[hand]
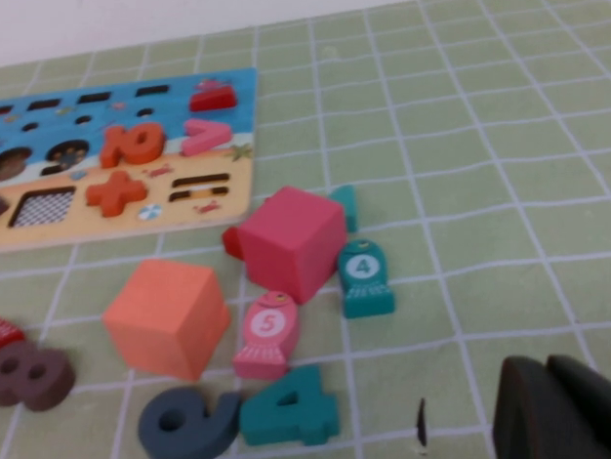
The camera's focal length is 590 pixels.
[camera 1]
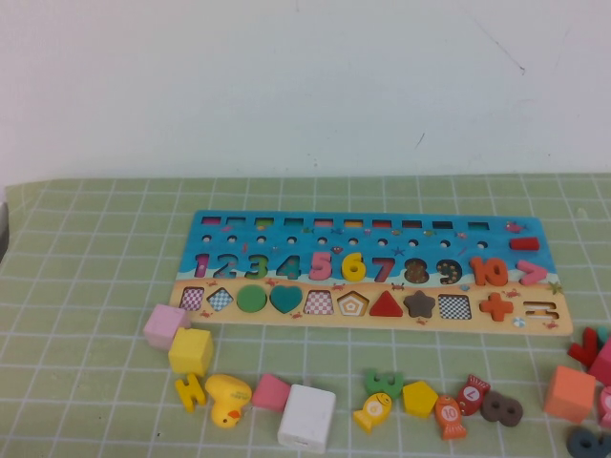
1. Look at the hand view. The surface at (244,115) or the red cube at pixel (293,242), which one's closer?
red cube at pixel (293,242)
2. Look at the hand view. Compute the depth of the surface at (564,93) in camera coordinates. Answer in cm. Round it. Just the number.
41
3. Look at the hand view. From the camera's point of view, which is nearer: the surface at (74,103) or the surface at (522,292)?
surface at (522,292)
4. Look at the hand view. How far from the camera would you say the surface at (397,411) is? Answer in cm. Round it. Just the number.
24
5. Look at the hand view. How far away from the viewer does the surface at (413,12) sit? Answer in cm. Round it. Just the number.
53
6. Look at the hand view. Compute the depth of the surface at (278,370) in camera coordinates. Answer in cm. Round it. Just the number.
25
